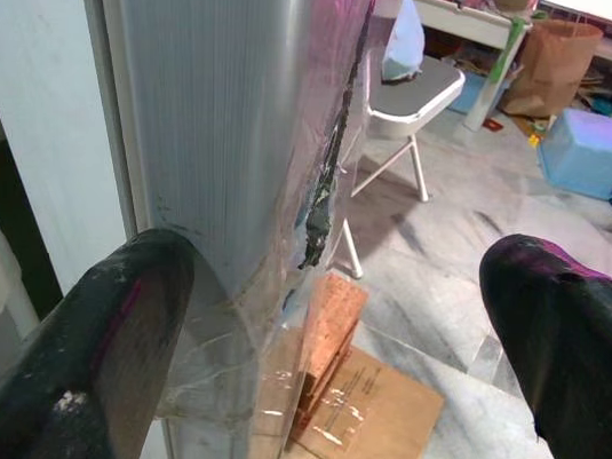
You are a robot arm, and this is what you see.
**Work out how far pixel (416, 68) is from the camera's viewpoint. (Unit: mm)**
1029 mm.

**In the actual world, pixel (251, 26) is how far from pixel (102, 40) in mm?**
30 mm.

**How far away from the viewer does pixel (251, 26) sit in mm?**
73 mm.

